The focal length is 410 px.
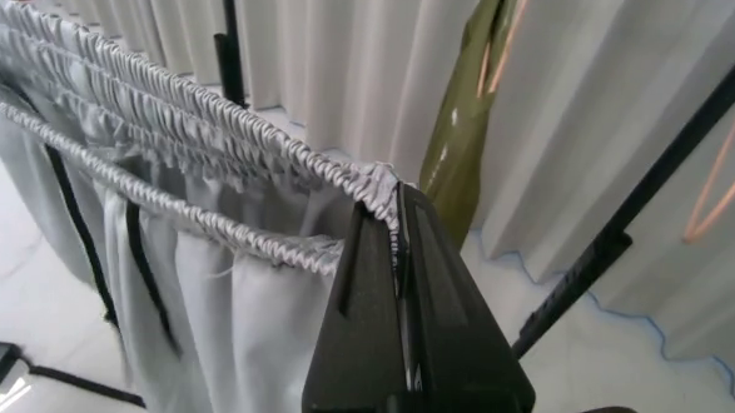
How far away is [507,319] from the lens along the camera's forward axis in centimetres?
123.7

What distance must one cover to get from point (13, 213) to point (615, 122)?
1801 mm

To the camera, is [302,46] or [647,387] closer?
[647,387]

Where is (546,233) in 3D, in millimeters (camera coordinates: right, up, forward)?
(547, -82, 1256)

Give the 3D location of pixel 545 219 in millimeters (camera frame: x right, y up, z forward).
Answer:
(534, -39, 1234)

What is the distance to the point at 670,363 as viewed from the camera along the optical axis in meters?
1.197

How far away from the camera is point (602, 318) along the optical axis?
127.8 centimetres

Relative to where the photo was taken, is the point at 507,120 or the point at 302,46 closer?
the point at 507,120

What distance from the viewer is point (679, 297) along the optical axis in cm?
116.0

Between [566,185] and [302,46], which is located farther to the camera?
[302,46]

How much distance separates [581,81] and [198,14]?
1426 mm

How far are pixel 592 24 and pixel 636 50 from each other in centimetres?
10.7

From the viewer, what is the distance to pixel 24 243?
1.211m

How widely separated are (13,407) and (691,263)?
1692 millimetres

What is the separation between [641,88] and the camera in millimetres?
908

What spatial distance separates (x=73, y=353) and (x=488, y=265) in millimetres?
1224

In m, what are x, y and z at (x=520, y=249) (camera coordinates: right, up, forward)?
(0.506, -0.143, 1.360)

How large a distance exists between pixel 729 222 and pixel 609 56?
0.492 m

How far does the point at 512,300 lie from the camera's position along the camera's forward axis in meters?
1.285

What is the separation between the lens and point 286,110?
169.8 centimetres

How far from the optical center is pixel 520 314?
1.252 meters
